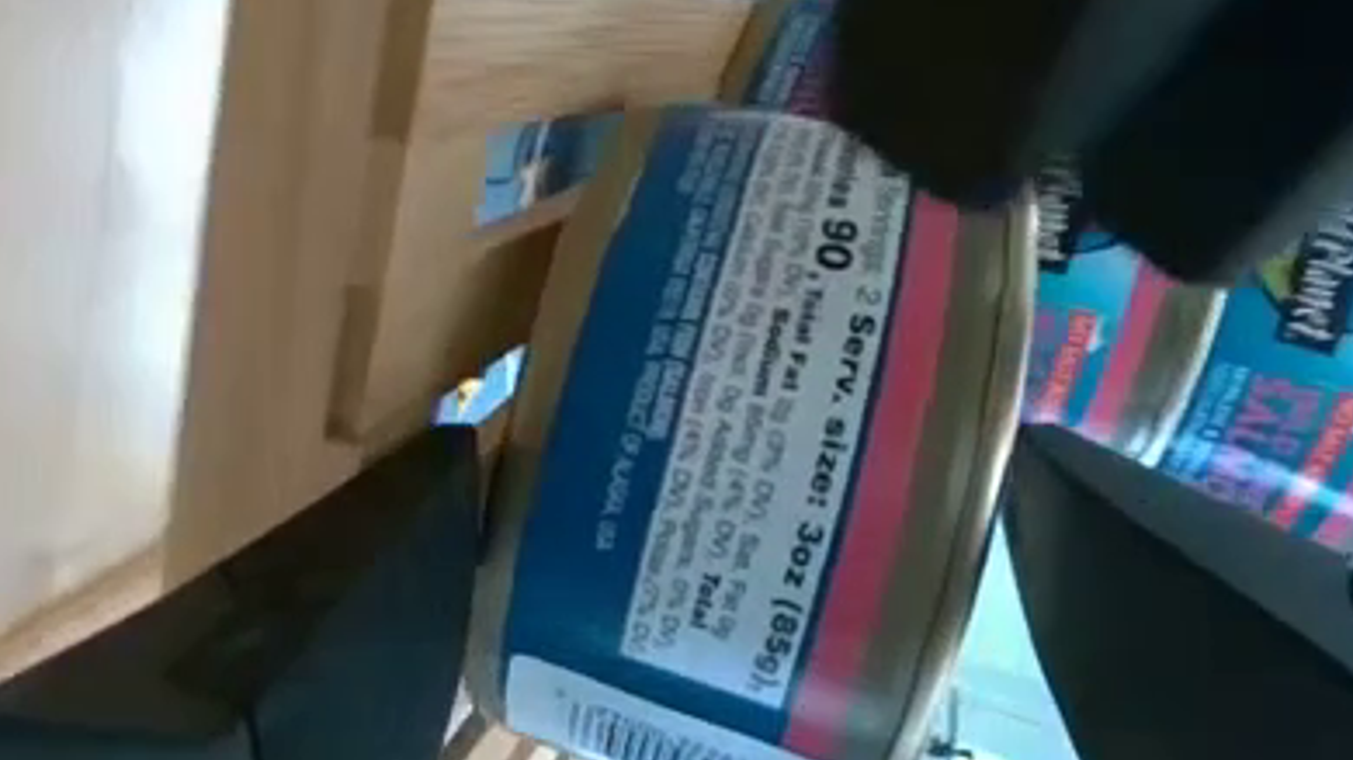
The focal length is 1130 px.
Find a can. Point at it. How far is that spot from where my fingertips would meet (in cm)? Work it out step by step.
Where the fingertips would meet: pixel (750, 491), depth ≈ 10.9 cm
Can: pixel (771, 383), depth ≈ 9.9 cm
Forward = object depth - fingertip depth = 9.9 - 10.9 = -1.0 cm
Right of the fingertips ≈ 0.1 cm
Down from the fingertips ≈ -1.1 cm
Total distance = √(forward² + right² + down²) = √((-1.0)² + 0.1² + (-1.1)²) = 1.5 cm
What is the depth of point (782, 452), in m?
0.10
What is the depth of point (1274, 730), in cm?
6.9
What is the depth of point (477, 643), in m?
0.11
